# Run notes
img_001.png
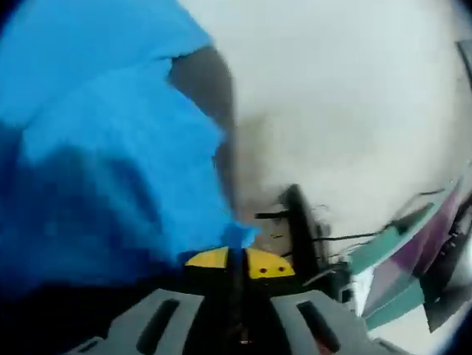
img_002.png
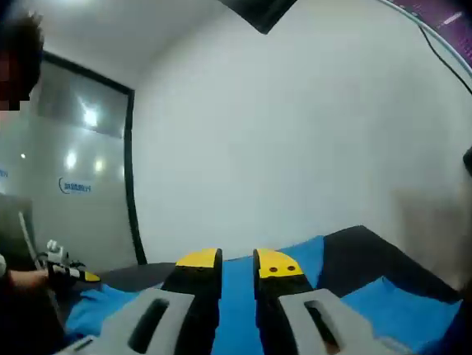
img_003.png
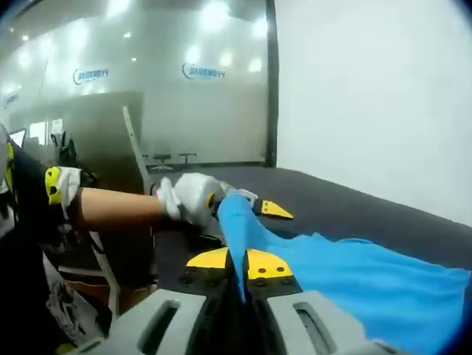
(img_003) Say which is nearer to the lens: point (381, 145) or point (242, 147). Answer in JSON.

{"value": "point (381, 145)"}

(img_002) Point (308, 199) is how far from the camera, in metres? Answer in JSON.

{"value_m": 0.614}

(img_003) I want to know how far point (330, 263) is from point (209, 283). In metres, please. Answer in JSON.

{"value_m": 0.175}

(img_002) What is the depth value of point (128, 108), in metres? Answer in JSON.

{"value_m": 1.308}

